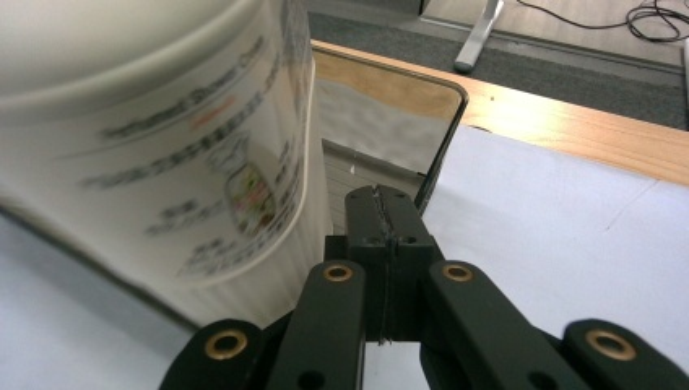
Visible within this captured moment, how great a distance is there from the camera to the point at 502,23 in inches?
56.98

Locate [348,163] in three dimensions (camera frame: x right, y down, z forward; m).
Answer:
(0.003, -0.022, 0.246)

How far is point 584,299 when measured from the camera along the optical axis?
0.188 metres

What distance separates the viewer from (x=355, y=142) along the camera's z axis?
245mm

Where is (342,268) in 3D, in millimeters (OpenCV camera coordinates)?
(0, 16, 74)

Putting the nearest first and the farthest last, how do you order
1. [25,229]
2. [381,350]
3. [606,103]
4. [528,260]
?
[381,350] < [528,260] < [25,229] < [606,103]

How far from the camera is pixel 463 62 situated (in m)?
1.262

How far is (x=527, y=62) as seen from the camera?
4.267 feet

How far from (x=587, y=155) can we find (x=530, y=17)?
4.967 ft

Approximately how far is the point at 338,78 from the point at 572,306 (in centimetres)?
18.0

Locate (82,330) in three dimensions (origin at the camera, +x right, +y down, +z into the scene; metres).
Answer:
(-0.141, 0.073, 0.189)

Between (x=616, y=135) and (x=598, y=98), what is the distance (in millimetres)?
1141

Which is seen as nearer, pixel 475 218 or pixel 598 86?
pixel 475 218

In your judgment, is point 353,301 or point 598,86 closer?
point 353,301

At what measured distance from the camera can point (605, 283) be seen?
0.193m

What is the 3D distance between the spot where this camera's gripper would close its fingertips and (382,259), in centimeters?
3.3

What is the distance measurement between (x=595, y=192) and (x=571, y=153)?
0.175ft

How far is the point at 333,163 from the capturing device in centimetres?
24.7

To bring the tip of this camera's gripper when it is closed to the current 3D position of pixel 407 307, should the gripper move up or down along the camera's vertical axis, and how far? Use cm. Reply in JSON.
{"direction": "down", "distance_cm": 1.9}

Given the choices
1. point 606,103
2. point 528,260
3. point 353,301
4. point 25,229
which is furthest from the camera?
point 606,103

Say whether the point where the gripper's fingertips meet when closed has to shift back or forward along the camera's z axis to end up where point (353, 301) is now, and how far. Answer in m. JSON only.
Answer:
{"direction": "back", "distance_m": 0.049}

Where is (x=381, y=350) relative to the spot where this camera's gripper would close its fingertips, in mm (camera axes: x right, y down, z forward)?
(10, 72, 65)

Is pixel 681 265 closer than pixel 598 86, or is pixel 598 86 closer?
pixel 681 265

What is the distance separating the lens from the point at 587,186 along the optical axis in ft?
0.751

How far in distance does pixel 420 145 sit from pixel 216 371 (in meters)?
0.189

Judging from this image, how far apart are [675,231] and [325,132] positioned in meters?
0.224

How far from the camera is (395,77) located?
0.627 ft
